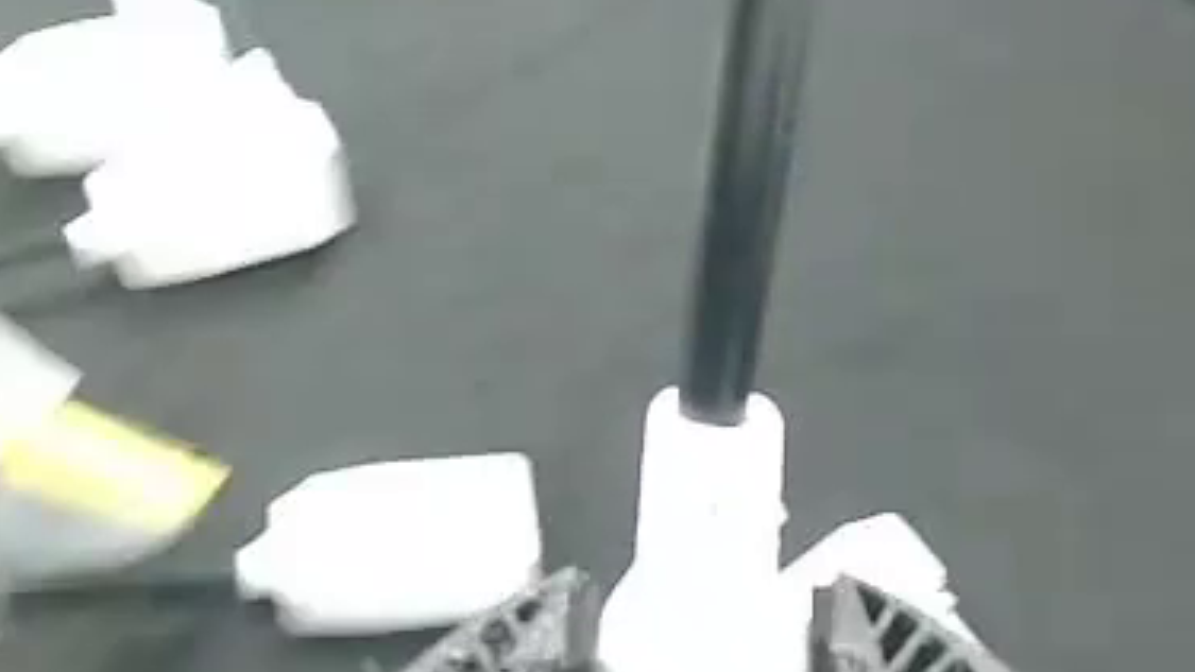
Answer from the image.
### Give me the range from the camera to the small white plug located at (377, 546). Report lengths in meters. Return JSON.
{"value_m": 0.31}

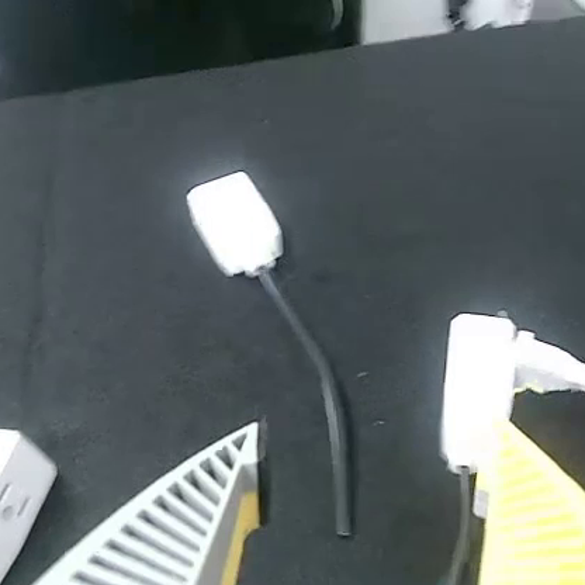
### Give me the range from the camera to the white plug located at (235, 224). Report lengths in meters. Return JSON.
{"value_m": 0.30}

